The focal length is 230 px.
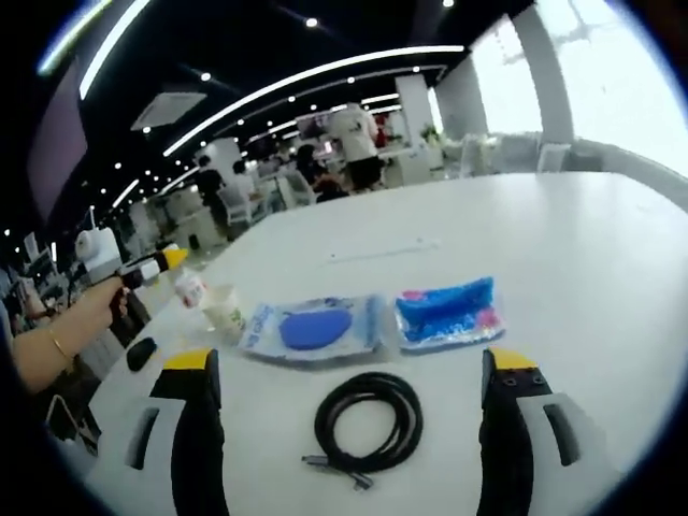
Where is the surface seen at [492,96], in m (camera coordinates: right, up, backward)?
(2.381, 2.599, -2.524)

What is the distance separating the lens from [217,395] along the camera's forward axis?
2.93 inches

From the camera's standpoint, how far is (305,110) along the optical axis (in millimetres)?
4450

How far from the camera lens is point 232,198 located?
104.36 inches

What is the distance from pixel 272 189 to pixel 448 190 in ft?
10.258

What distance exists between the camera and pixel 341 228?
675mm

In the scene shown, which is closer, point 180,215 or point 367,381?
point 367,381

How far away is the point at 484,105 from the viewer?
9.521 ft

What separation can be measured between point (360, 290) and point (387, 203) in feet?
1.625

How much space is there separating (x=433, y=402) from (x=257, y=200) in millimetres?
3118

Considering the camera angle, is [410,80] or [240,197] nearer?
[240,197]

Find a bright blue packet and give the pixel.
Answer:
[448, 313]

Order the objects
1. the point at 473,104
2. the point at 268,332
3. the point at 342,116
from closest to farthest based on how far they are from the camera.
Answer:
the point at 268,332 → the point at 342,116 → the point at 473,104

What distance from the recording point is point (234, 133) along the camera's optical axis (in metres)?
4.383

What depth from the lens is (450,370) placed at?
20.3 cm

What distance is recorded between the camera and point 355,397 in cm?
20.1

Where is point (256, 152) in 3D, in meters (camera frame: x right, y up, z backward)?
(-1.434, 1.578, -3.101)

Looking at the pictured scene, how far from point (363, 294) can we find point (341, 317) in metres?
0.071

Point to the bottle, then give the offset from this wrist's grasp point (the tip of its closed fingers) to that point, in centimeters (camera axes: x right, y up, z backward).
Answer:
(190, 288), offset (-28.7, -0.6, -19.9)
